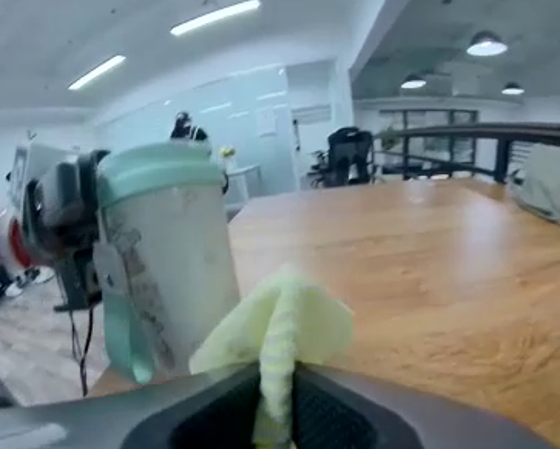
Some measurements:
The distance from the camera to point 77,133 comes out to 378 centimetres.
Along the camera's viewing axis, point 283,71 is 354 centimetres out.
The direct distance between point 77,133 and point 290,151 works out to 434 centimetres.
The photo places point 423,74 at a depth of 437 centimetres.
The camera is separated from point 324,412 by 7 centimetres.
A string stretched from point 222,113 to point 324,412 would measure 437 centimetres.
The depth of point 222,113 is 382 centimetres.
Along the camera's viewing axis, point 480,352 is 16 centimetres out.
